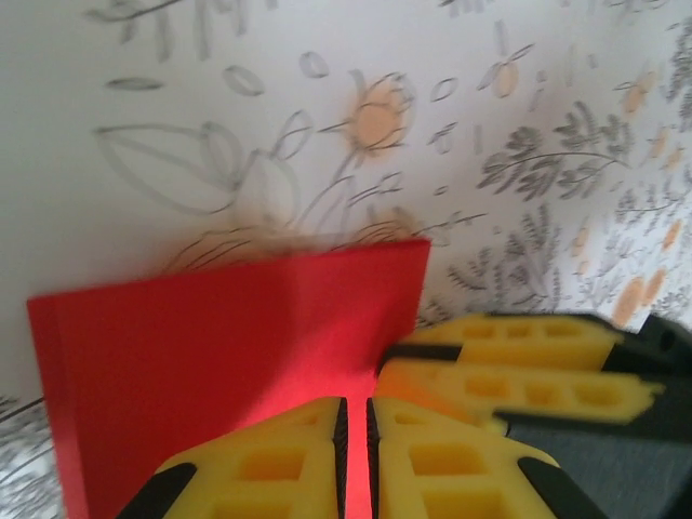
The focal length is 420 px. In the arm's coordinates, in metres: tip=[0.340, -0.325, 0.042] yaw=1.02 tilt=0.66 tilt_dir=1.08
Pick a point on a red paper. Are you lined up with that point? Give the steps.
Red paper: at (216, 357)
Going straight down, the gripper lands at: (307, 368)
Offset right in the picture ≈ -0.023 m
Offset up in the picture ≈ 0.014 m
Picture right, in the arm's axes = (cos(yaw), sin(yaw)) = (cos(1.02), sin(1.02)) = (0.523, 0.852)
Picture up, in the arm's axes = (-sin(yaw), cos(yaw)) = (-0.852, 0.523)
Move = offset right · picture right + offset up · picture up = -0.023 · (0.523, 0.852) + 0.014 · (-0.852, 0.523) = (-0.024, -0.012) m
Target = tip + move = (0.340, -0.325) + (-0.024, -0.012) = (0.316, -0.337) m
Length of the move = √((-0.024)² + (-0.012)²) = 0.027 m
Lined up (within 0.02 m)? 0.027 ≥ 0.02, so no
